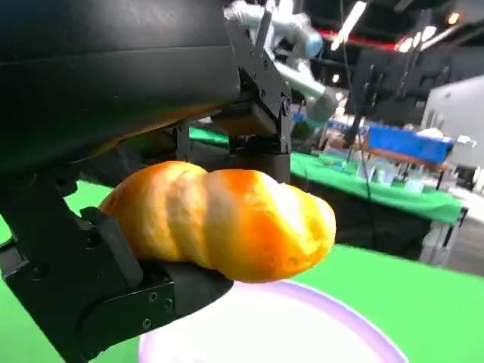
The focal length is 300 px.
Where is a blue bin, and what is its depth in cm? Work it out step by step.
Pixel: (402, 141)
Edges: (406, 154), (411, 132)
Apparent size = √((411 - 406)² + (154 - 132)²) = 23 px
Actual size ≈ 6.9 cm
Distance from the camera = focal length · actual size / apparent size = 300 · 6.9 / 23 = 90.0 cm
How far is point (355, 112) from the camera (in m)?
2.341
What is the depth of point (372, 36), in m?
3.608
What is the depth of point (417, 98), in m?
2.084
